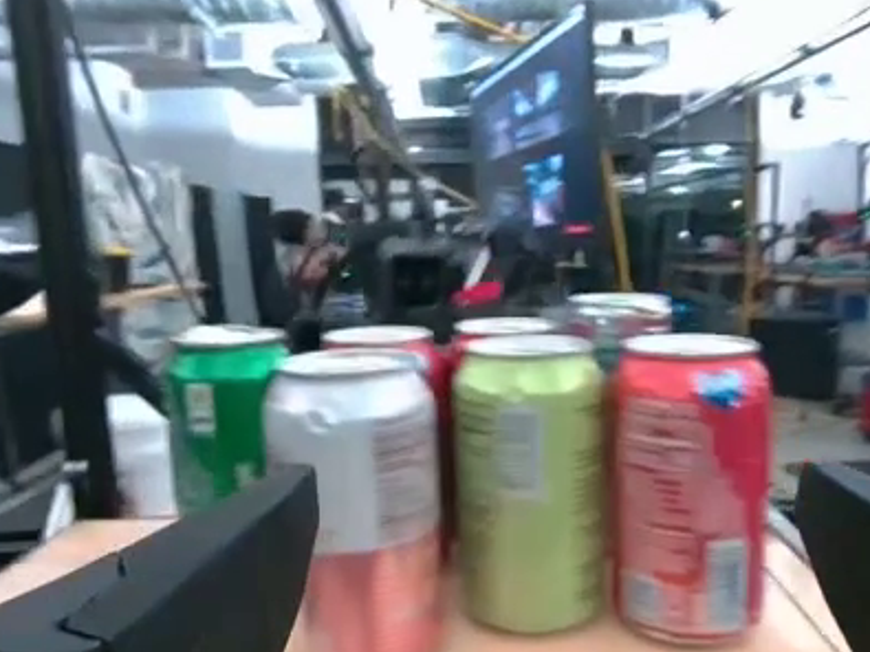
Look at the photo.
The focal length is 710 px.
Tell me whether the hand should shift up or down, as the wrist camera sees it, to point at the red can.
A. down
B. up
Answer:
A
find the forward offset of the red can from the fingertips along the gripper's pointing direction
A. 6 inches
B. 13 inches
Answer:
A
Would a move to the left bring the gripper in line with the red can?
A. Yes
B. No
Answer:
B
